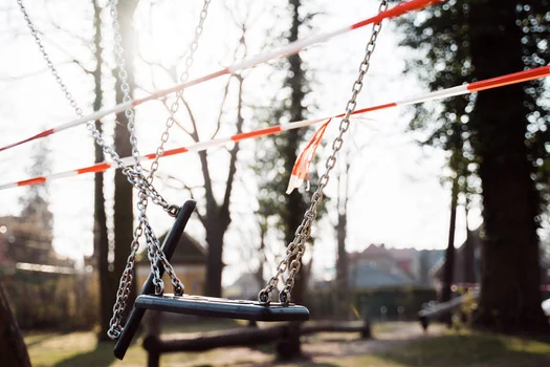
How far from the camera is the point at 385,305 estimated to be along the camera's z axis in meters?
36.1

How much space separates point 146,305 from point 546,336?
1151 cm

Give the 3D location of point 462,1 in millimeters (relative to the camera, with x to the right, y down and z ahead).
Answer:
(3821, -3705, 12989)

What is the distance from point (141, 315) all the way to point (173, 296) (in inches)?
9.9

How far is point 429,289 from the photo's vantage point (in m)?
35.5

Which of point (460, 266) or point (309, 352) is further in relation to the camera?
point (460, 266)

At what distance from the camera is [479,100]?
44.4 feet

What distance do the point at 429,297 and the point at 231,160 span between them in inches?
663

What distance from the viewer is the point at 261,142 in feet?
76.8

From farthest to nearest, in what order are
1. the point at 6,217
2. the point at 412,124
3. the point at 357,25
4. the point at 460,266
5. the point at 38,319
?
the point at 460,266, the point at 6,217, the point at 38,319, the point at 412,124, the point at 357,25

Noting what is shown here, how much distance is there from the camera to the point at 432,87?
583 inches

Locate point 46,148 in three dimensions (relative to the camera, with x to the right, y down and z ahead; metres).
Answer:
(-5.93, -0.91, 16.34)

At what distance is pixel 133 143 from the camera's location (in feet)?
9.93

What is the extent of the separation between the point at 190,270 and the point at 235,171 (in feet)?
31.5

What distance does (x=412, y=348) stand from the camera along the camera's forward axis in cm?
1159

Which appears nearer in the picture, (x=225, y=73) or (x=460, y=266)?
(x=225, y=73)

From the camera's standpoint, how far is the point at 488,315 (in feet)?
44.1

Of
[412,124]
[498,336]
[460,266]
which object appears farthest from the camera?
[460,266]

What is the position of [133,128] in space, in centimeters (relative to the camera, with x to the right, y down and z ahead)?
(-71, -28, 317)

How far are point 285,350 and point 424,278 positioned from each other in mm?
67594

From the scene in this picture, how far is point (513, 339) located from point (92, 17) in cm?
1182

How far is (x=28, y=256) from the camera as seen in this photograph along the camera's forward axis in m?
40.8

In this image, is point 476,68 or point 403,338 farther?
point 403,338
